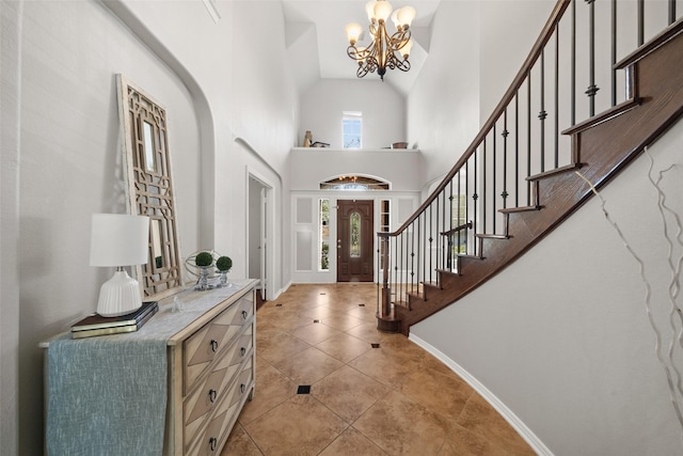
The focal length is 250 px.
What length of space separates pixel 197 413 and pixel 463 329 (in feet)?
6.64

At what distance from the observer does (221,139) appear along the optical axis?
235cm

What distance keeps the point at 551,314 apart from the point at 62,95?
8.75 feet

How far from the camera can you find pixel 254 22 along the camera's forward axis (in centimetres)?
328

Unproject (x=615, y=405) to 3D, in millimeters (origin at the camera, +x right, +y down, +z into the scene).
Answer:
(1212, 784, 1094)

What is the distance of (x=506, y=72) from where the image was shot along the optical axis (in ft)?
9.53

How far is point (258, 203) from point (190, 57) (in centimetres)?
357

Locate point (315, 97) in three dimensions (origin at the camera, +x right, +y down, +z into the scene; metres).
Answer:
(-0.75, -3.73, 7.07)

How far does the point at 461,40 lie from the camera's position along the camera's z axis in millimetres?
3799

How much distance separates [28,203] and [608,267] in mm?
2457

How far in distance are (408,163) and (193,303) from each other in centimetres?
550

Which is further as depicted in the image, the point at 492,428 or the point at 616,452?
the point at 492,428

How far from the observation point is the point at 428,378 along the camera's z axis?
220 cm

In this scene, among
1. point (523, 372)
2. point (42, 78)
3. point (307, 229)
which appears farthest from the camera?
point (307, 229)

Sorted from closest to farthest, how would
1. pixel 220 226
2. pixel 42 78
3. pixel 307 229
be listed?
pixel 42 78, pixel 220 226, pixel 307 229

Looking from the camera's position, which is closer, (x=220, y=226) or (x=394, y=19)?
(x=220, y=226)

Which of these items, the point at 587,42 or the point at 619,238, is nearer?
the point at 619,238

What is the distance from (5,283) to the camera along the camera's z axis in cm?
84

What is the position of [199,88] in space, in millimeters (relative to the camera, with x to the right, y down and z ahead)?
(-1155, -1133, 2002)

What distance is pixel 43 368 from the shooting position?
100cm

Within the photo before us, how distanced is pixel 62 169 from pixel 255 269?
4.56 metres

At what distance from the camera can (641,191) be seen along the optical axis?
99 cm

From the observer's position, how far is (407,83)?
6371 mm
